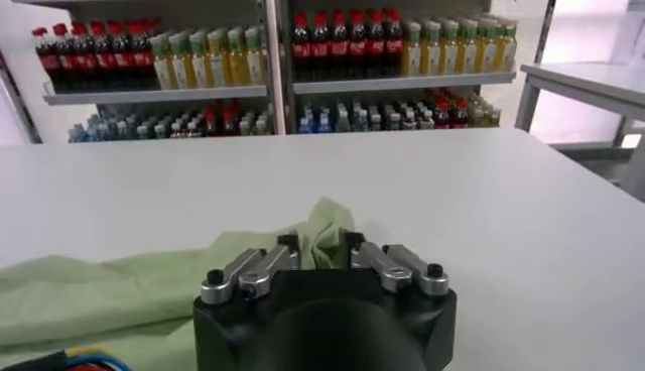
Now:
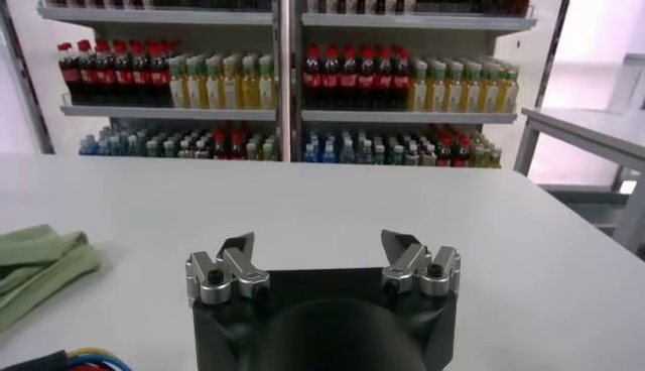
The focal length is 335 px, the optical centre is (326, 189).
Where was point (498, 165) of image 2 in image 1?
[498, 125]
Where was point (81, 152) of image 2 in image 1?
[69, 142]
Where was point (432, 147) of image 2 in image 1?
[430, 113]
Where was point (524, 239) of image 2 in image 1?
[531, 197]
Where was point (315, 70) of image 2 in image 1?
[304, 39]
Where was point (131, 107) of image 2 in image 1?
[117, 92]
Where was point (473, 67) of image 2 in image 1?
[468, 24]
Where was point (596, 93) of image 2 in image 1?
[597, 44]
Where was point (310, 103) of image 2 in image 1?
[302, 75]
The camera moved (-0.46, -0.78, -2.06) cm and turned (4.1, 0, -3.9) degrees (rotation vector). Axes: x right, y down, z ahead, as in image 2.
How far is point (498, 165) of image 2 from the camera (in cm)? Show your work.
Same point in image 1: (498, 125)
Lens distortion: small
With the camera's turn undone = (498, 125) rotated by (-4.1, 0, 3.9) degrees = (499, 161)
Shift in y = 161 - 165 = -4 px, too small to triangulate
Estimated depth ≈ 143.5 cm
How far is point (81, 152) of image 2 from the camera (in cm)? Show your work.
Same point in image 1: (69, 142)
Lens distortion: small
With the camera's turn undone = (69, 142) rotated by (-4.1, 0, 3.9) degrees = (74, 149)
Shift in x = 74 - 81 = -7 px, too small to triangulate
Estimated depth ≈ 142.9 cm
